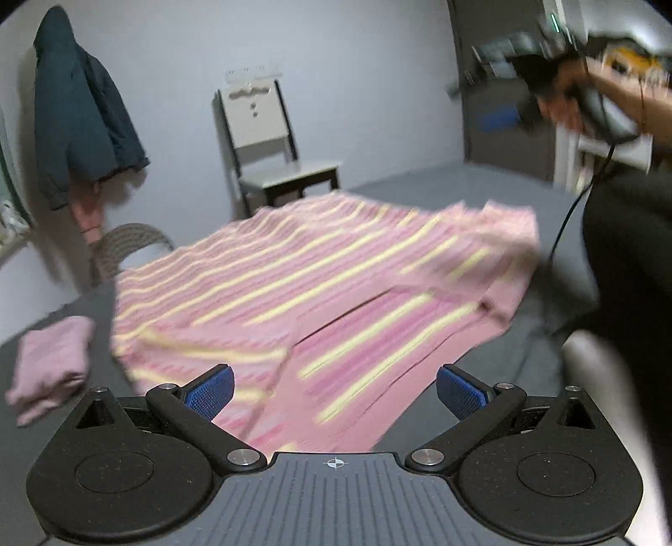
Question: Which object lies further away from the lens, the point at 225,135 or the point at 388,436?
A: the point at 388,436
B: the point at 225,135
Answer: B

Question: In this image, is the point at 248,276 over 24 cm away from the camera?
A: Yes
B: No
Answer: A

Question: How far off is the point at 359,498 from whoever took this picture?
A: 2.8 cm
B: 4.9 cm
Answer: B

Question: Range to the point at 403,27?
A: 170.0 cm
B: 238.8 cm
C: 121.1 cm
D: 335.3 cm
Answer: A

